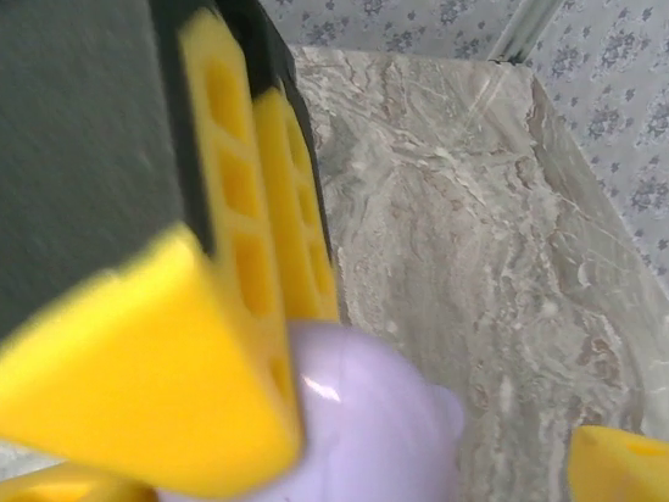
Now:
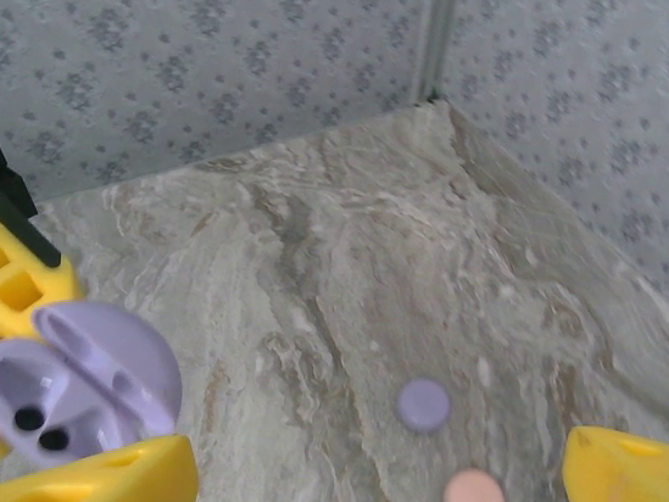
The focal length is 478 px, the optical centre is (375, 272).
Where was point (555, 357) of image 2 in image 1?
[583, 400]
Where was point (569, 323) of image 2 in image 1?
[606, 365]
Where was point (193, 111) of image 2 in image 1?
out of view
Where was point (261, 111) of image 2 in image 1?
[327, 4]
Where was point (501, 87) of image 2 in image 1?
[605, 74]
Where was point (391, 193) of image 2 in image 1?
[450, 152]
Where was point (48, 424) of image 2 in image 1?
moved
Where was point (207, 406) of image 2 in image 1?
hidden
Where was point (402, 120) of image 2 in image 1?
[481, 72]
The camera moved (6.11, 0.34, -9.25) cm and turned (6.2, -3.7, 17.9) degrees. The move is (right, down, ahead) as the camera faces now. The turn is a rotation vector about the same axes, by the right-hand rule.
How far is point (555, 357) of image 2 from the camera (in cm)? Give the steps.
Same point in image 1: (583, 400)
Lens distortion: small
With the camera's turn undone = (583, 400) rotated by (-6.2, 3.7, -17.9) degrees = (667, 381)
Disparity in x = 667 - 555 = 112 px
Pixels from centre = 667 - 375 = 292 px
Depth = (focal length × move right - pixels from centre × move ahead) / disparity = (478 × 6.11 - 292 × (-9.25)) / 112 = (2920.58 - (-2701)) / 112 = 5621.58 / 112 = 50.2 cm
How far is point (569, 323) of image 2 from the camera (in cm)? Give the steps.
Same point in image 1: (606, 365)
Lens distortion: small
With the camera's turn undone = (606, 365) rotated by (-6.2, 3.7, -17.9) degrees = (677, 338)
Disparity in x = 677 - 569 = 108 px
Pixels from centre = 677 - 375 = 302 px
Depth = (focal length × move right - pixels from centre × move ahead) / disparity = (478 × 6.11 - 302 × (-9.25)) / 108 = (2920.58 - (-2793.5)) / 108 = 5714.08 / 108 = 52.9 cm
